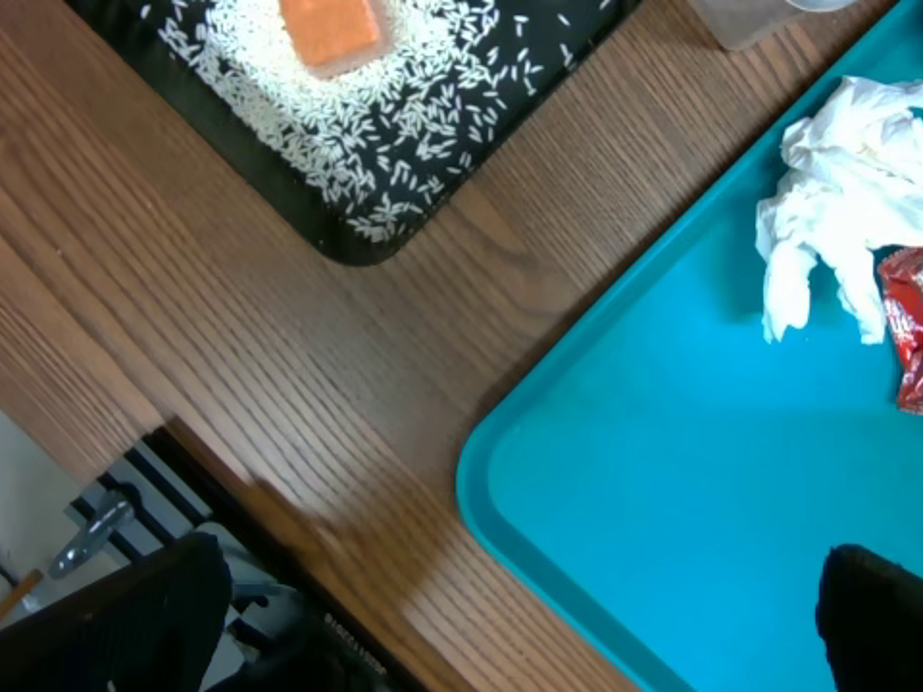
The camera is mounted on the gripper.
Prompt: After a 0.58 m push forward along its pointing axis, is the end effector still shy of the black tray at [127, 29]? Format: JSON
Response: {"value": false}

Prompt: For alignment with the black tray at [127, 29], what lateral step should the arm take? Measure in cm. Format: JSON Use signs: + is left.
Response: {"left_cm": 18.3}

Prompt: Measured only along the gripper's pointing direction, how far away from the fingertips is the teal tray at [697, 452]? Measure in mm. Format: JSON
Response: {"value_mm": 192}

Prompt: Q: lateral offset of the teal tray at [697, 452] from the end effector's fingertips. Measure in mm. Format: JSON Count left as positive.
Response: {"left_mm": -88}

